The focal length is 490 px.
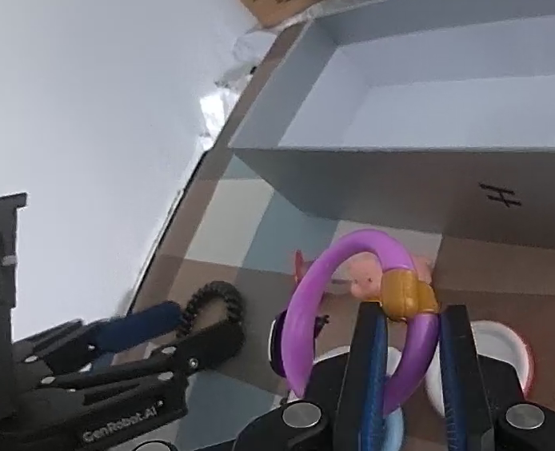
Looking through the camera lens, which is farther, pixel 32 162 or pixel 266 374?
pixel 32 162

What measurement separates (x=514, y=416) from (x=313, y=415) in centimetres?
3.5

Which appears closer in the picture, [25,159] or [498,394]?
[498,394]

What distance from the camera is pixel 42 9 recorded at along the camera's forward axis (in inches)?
36.63

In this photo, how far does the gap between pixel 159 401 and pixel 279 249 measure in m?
0.118

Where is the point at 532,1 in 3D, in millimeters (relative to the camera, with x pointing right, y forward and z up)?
(105, 176, 98)

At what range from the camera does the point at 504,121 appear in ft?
0.694

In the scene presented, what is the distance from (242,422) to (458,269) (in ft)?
0.427

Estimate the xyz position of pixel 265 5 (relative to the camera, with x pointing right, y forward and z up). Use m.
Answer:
(-0.053, 1.184, 0.555)

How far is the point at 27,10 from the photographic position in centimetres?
90.8

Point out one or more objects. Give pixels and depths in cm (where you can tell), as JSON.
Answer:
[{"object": "open grey box", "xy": [458, 187], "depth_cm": 16.3}, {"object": "purple ring", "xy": [313, 300]}]

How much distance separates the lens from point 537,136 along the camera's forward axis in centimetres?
19.3

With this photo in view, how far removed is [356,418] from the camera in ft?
0.266

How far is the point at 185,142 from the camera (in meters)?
1.206

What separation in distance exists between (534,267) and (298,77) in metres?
0.164

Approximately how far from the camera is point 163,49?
44.73 inches

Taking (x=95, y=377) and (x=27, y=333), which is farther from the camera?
(x=27, y=333)

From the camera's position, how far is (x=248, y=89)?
16.38 inches
